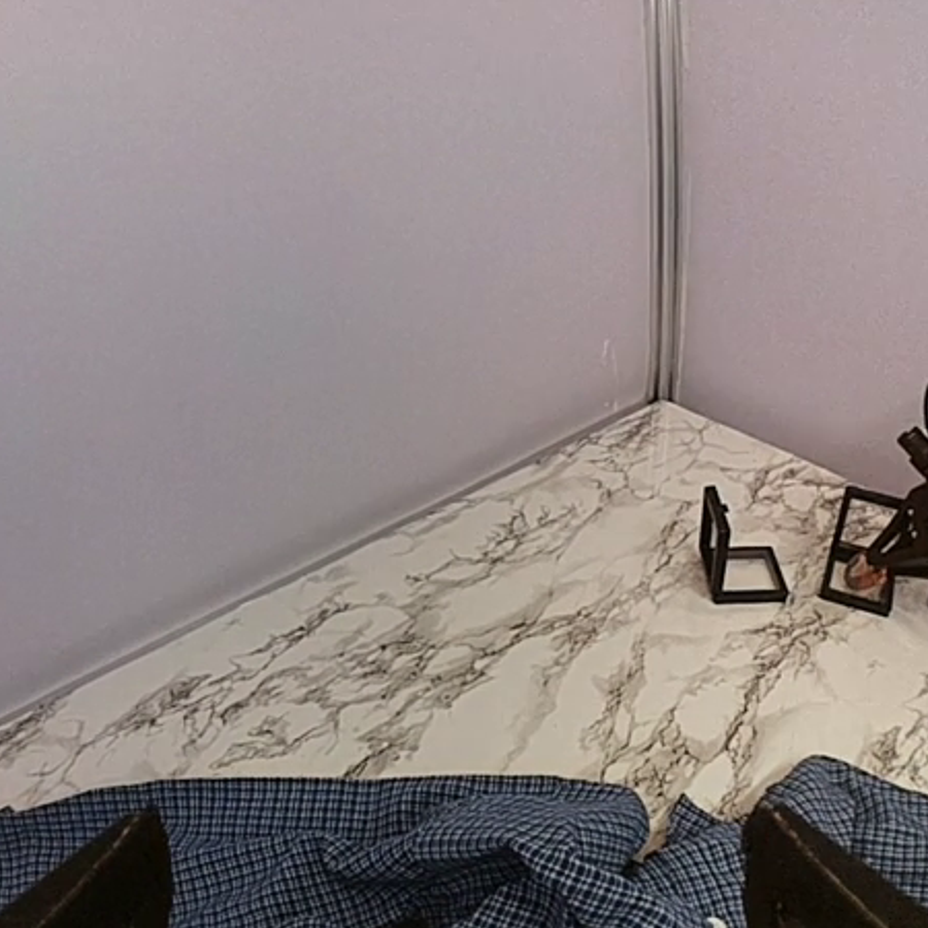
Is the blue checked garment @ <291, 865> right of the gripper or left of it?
Pretty sure it's left.
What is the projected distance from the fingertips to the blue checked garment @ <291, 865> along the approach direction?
Approximately 18.1 centimetres.
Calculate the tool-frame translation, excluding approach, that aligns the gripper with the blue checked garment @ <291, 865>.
You'd move 9.6 centimetres left and 26.7 centimetres down.
